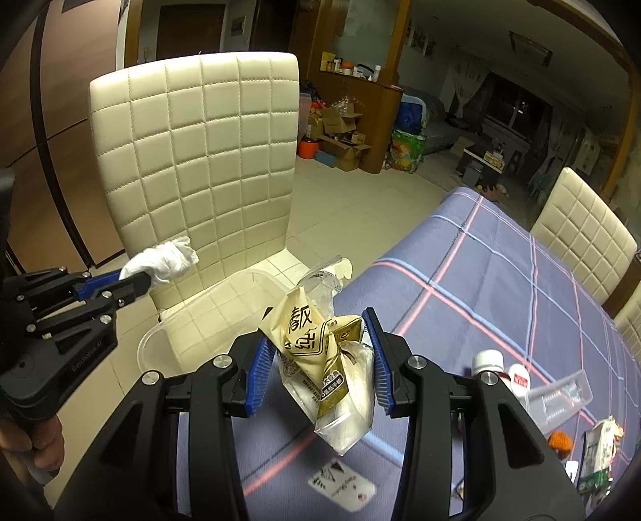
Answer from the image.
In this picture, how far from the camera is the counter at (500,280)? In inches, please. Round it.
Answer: The counter at (500,280) has a depth from the camera of 11 inches.
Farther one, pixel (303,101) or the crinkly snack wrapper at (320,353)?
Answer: Out of pixel (303,101) and the crinkly snack wrapper at (320,353), the one further from the camera is pixel (303,101).
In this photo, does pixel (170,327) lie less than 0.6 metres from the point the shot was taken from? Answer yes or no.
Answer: yes
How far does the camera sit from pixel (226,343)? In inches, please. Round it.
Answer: From where the picture was taken, pixel (226,343) is about 17 inches away.
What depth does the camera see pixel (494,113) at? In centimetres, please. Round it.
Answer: Pixel (494,113) sits 380 centimetres from the camera.
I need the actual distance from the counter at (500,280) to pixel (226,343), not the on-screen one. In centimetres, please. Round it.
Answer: The vector from the counter at (500,280) to pixel (226,343) has a length of 49 centimetres.
